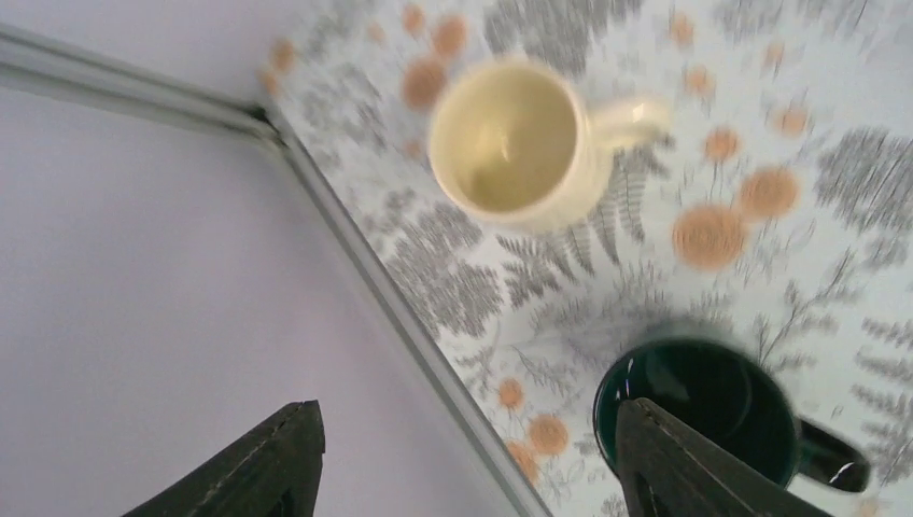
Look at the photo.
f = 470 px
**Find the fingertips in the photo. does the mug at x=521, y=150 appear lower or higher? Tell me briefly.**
In the photo, the mug at x=521, y=150 appears higher than the fingertips.

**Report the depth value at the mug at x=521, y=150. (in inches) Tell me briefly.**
Around 12.9 inches.

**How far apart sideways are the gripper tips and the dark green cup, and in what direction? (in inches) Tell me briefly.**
Looks like 4.3 inches right.

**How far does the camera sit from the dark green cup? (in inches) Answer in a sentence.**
The dark green cup sits about 9.2 inches away.

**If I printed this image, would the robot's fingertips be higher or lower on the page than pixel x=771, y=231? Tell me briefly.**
In the image, the robot's fingertips appear lower than pixel x=771, y=231.

